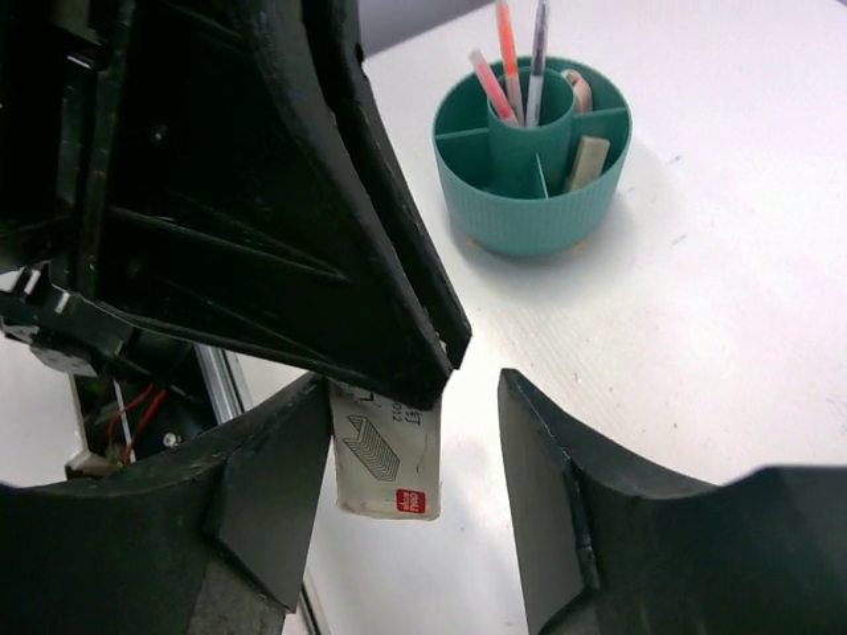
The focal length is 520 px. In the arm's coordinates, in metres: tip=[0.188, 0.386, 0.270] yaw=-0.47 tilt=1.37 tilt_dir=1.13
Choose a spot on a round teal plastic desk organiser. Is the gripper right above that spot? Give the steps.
Round teal plastic desk organiser: pixel (500, 172)
Where the gripper would land: (414, 380)
Offset right in the image ≈ 0.032 m
Offset up in the image ≈ 0.242 m
Image right, in the arm's axes = (cos(yaw), sin(yaw)) = (cos(-0.47), sin(-0.47)) = (0.892, -0.453)
Image up, in the arm's axes = (-sin(yaw), cos(yaw)) = (0.453, 0.892)
Move = offset right × image right + offset up × image up = 0.032 × (0.892, -0.453) + 0.242 × (0.453, 0.892) = (0.138, 0.201) m
Target = tip + move = (0.188, 0.386) + (0.138, 0.201) = (0.326, 0.587) m
Length of the move = √(0.138² + 0.201²) = 0.244 m
Lined up (within 0.02 m)? 0.244 ≥ 0.02, so no
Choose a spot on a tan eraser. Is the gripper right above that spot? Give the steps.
Tan eraser: pixel (592, 151)
Where the gripper would land: (414, 380)
Offset right in the image ≈ 0.103 m
Offset up in the image ≈ 0.248 m
Image right, in the arm's axes = (cos(yaw), sin(yaw)) = (cos(-0.47), sin(-0.47)) = (0.892, -0.453)
Image up, in the arm's axes = (-sin(yaw), cos(yaw)) = (0.453, 0.892)
Move = offset right × image right + offset up × image up = 0.103 × (0.892, -0.453) + 0.248 × (0.453, 0.892) = (0.204, 0.175) m
Target = tip + move = (0.188, 0.386) + (0.204, 0.175) = (0.392, 0.561) m
Length of the move = √(0.204² + 0.175²) = 0.269 m
Lined up (within 0.02 m)? 0.269 ≥ 0.02, so no
